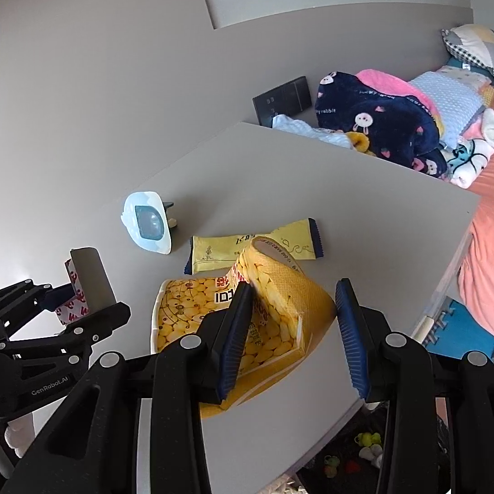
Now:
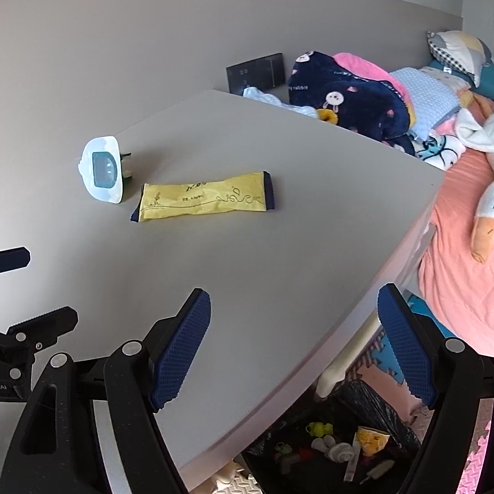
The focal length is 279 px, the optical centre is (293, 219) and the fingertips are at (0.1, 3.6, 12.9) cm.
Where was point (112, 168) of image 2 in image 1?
[157, 221]
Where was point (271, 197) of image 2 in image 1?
[319, 244]
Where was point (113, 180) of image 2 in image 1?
[160, 233]
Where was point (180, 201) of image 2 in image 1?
[232, 255]
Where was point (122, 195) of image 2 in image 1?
[171, 246]
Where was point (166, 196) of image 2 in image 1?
[217, 249]
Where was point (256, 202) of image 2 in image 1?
[306, 251]
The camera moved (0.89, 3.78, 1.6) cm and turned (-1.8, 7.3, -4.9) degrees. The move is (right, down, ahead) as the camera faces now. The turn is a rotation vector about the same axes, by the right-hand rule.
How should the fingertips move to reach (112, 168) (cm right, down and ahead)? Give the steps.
In image 1: (157, 221)
Lens distortion: too large to triangulate
Estimated depth ≈ 26.8 cm
Right of the camera ≈ -21.0 cm
Down from the camera ≈ -5.9 cm
Offset = (right, down, depth) - fingertips = (-21.0, -5.9, 26.8) - (0.1, 3.6, 12.9) = (-21.1, -9.5, 13.9) cm
Between the fingers? no
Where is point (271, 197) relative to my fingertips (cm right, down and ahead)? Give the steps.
In image 1: (319, 244)
Lens distortion: small
With the camera's turn undone = (319, 244) rotated by (1.8, -7.3, 4.9) degrees = (282, 236)
Disparity in y = 236 - 197 = 39 px
Pixels from centre = 236 - 219 = 17 px
Depth = (focal length * move down - pixels from centre * move ahead) / disparity = (279 * 3.78 - 17 * 1.6) / 39 = (1054.62 - 27.2) / 39 = 1027.42 / 39 = 26.3 cm
Right of the camera = (x - centre x) * depth / focal length = (271 - 293) * 26.3 / 279 = -2.1 cm
Down from the camera = (y - centre y) * depth / focal length = (197 - 219) * 26.3 / 279 = -2.1 cm
Offset = (right, down, depth) - fingertips = (-2.1, -2.1, 26.3) - (0.1, 3.6, 12.9) = (-2.2, -5.7, 13.4) cm
Between the fingers? no
